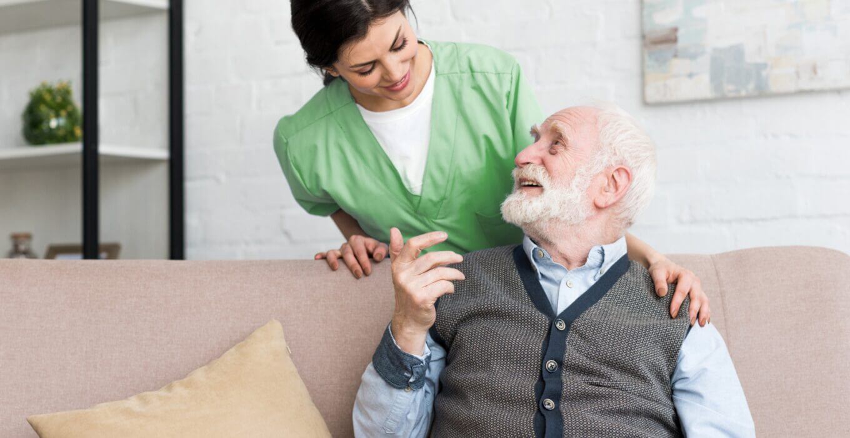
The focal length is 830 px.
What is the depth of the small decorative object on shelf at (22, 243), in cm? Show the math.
Edge pixels: (7, 256), (37, 256)
Physical size ≈ 10.8 cm
Size in the image = 37 - 7 = 30 px
Distance from the camera = focal length * physical size / size in the image = 830 * 10.8 / 30 = 298.8 cm
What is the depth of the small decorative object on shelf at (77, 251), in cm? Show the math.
Edge pixels: (45, 250), (120, 250)
Physical size ≈ 26.7 cm
Size in the image = 120 - 45 = 75 px
Distance from the camera = focal length * physical size / size in the image = 830 * 26.7 / 75 = 295.5 cm
